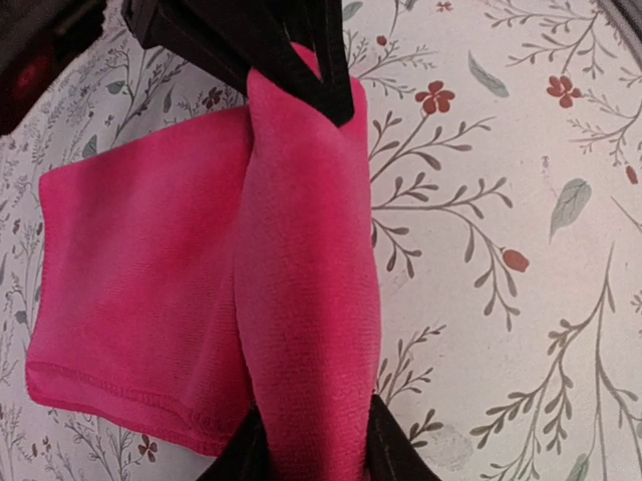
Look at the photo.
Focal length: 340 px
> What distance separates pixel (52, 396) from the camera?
approximately 13.7 cm
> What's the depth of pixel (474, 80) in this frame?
approximately 13.4 cm
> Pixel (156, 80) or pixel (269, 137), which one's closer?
pixel (269, 137)
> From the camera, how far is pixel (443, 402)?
approximately 10.4 cm
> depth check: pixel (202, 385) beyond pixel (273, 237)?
yes
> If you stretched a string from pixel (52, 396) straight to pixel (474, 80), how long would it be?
approximately 27.3 cm
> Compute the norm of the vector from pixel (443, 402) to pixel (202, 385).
approximately 8.6 cm
